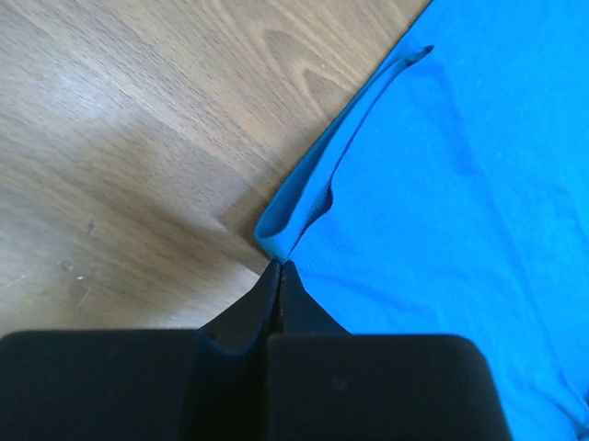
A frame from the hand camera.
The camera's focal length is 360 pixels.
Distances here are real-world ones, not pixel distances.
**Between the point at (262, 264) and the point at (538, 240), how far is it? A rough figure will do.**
221 millimeters.

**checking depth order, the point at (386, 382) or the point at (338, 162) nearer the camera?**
The point at (386, 382).

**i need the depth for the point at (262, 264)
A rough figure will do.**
170 millimeters.

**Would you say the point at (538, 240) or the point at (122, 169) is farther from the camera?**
The point at (538, 240).

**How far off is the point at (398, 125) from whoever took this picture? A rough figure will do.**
190 millimeters.

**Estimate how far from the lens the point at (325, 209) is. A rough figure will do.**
173 millimeters.

